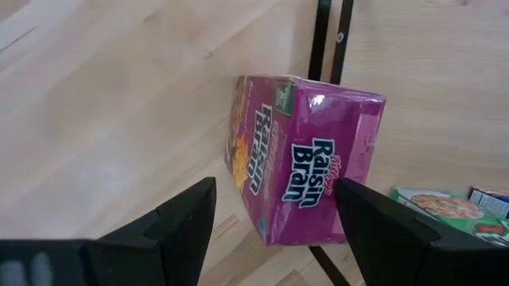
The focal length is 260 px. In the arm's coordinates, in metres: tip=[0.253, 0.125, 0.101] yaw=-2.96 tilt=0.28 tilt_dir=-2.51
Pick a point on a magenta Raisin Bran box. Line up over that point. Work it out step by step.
Magenta Raisin Bran box: at (305, 122)
Going straight down, the gripper lands at: (279, 189)
Offset right in the picture ≈ 0.007 m
Offset up in the picture ≈ 0.029 m
Picture right, in the arm's axes = (cos(yaw), sin(yaw)) = (cos(-2.96), sin(-2.96)) = (-0.984, -0.181)
Picture up, in the arm's axes = (-sin(yaw), cos(yaw)) = (0.181, -0.984)
Move = offset right × picture right + offset up × picture up = 0.007 × (-0.984, -0.181) + 0.029 × (0.181, -0.984) = (-0.002, -0.030) m
Target = tip + move = (0.253, 0.125) + (-0.002, -0.030) = (0.251, 0.095) m
Distance to move = √((-0.002)² + (-0.030)²) = 0.030 m
Lined up before moving (within 0.02 m)? 0.030 ≥ 0.02, so no
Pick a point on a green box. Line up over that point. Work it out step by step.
Green box: at (441, 205)
Going straight down, the gripper lands at: (279, 189)
Offset right in the picture ≈ 0.159 m
Offset up in the picture ≈ -0.054 m
Picture right, in the arm's axes = (cos(yaw), sin(yaw)) = (cos(-2.96), sin(-2.96)) = (-0.984, -0.181)
Picture up, in the arm's axes = (-sin(yaw), cos(yaw)) = (0.181, -0.984)
Move = offset right × picture right + offset up × picture up = 0.159 × (-0.984, -0.181) + (-0.054) × (0.181, -0.984) = (-0.166, 0.024) m
Target = tip + move = (0.253, 0.125) + (-0.166, 0.024) = (0.087, 0.149) m
Distance to move = √((-0.166)² + 0.024²) = 0.168 m
Lined up before moving (within 0.02 m)? 0.168 ≥ 0.02, so no
